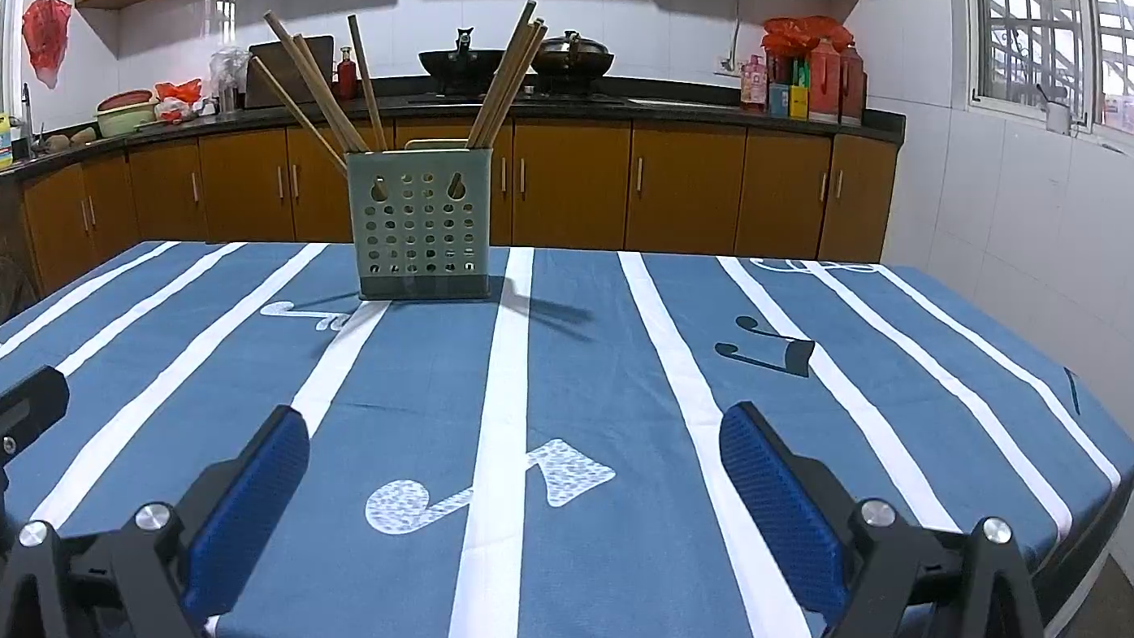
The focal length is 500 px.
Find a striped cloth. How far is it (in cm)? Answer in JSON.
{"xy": [515, 551], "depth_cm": 20.7}
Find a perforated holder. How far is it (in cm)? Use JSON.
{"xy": [420, 202], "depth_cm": 43.6}
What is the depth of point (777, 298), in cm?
48.6
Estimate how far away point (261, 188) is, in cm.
154.5
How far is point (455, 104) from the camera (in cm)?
149.8
